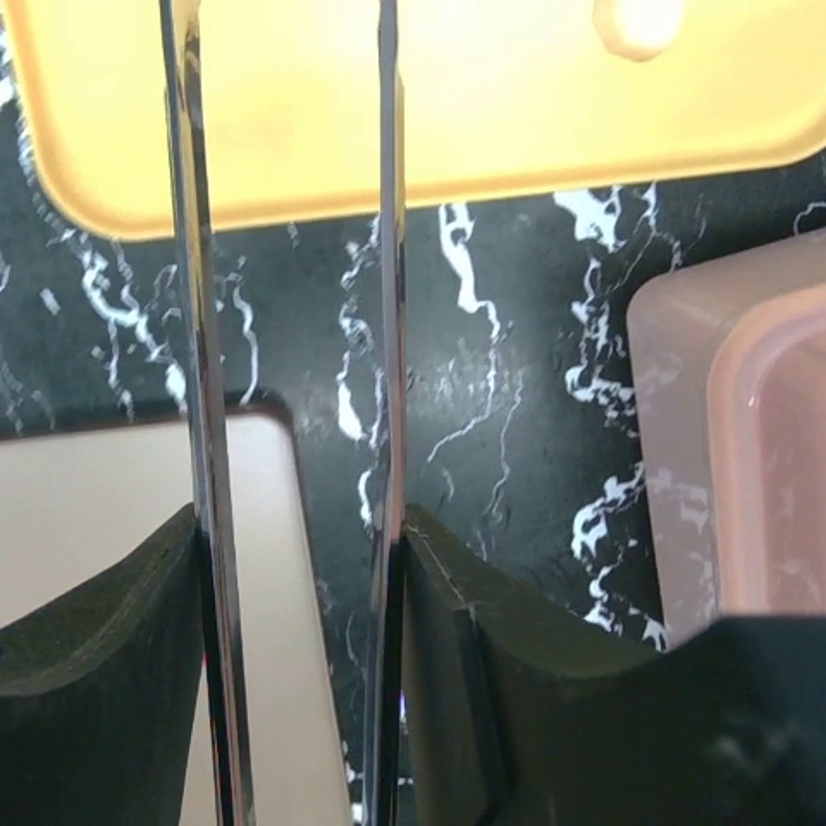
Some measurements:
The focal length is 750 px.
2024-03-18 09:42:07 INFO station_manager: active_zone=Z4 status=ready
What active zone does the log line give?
Zone Z4

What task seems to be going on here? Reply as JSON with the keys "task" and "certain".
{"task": "open gripper held above a surface with trays and containers, possibly to pick something up", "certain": false}

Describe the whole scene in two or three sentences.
A gripper with two thin fingers reaches over a black surface with white marble-like veins. A yellow tray holding a pale object lies at the top, a translucent pink container is on the right, and a flat whitish item with a rounded corner is at the lower left.

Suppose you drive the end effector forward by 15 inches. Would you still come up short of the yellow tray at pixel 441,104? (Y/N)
N

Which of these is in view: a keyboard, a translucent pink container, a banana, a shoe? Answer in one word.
Container

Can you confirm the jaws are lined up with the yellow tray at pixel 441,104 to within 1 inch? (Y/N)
N

